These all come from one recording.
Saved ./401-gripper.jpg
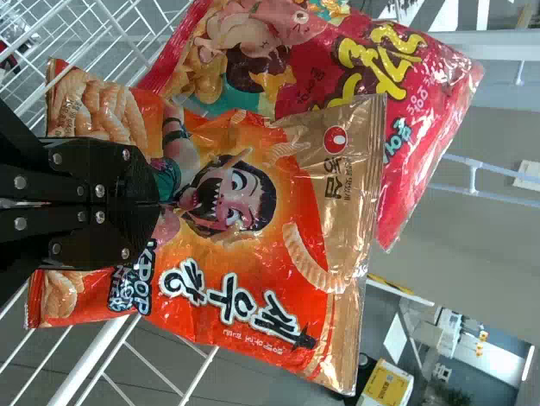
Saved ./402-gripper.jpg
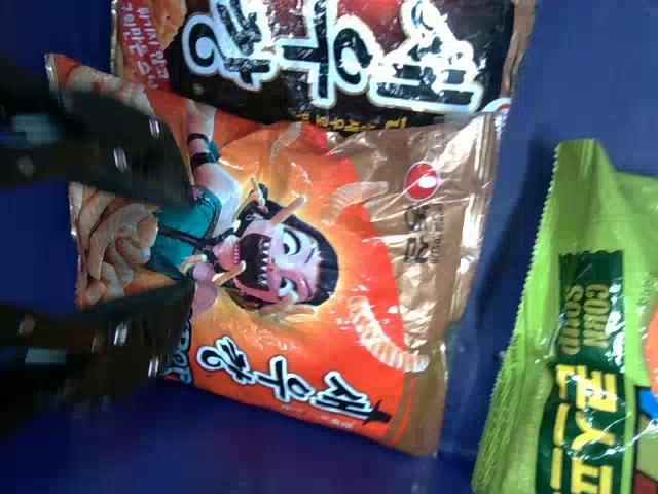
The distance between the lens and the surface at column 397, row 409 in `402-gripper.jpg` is 7.6 inches.
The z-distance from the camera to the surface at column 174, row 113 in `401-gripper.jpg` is 8.1 inches.
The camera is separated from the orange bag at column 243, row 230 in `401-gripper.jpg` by 7.1 inches.
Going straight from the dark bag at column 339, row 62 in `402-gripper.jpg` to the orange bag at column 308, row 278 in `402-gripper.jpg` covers 3.7 inches.
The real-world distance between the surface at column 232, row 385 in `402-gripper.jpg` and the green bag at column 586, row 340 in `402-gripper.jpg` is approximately 6.4 inches.
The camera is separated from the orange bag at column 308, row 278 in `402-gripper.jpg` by 7.1 inches.
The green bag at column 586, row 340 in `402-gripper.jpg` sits 6.2 inches from the camera.
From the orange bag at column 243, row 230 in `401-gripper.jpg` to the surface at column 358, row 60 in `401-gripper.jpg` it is 5.0 inches.
